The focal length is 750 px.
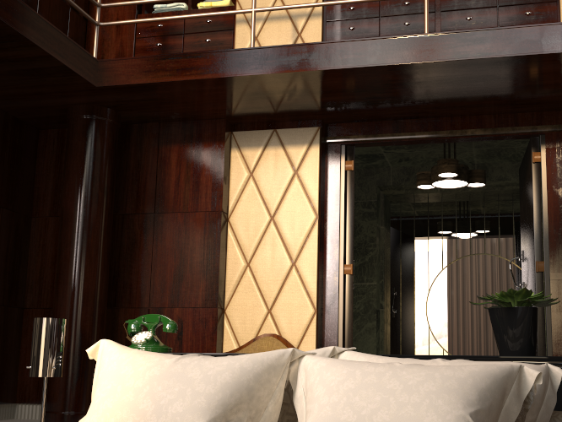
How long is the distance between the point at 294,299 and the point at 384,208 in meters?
2.00

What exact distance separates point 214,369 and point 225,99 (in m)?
3.10

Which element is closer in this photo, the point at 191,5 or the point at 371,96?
the point at 371,96

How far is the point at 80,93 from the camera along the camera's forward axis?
4549 mm

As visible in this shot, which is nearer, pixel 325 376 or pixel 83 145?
pixel 325 376

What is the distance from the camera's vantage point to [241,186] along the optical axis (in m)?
4.86

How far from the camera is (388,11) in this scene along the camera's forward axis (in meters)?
4.89

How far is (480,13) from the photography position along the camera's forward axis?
15.4 feet

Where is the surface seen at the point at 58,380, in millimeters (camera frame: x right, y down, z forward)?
(-1287, 984, 4415)

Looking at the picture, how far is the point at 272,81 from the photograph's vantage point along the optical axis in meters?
4.24

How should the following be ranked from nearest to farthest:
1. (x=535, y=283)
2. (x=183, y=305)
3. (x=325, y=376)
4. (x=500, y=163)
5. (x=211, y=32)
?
(x=325, y=376) → (x=535, y=283) → (x=183, y=305) → (x=211, y=32) → (x=500, y=163)

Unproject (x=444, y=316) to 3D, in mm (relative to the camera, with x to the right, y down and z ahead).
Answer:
(1372, 883, 6186)

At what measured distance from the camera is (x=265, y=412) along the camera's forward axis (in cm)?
163

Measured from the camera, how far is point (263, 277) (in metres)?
4.68

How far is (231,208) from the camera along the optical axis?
4.85 m

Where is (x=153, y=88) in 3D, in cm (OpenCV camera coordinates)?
(-73, -71, 442)

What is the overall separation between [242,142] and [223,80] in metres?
0.72

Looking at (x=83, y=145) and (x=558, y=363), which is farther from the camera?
(x=83, y=145)

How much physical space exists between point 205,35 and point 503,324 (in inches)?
143

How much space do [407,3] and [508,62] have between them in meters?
1.21

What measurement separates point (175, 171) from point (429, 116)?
167 centimetres

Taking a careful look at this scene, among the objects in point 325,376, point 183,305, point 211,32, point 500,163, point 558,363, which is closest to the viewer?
point 325,376

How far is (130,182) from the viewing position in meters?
4.98
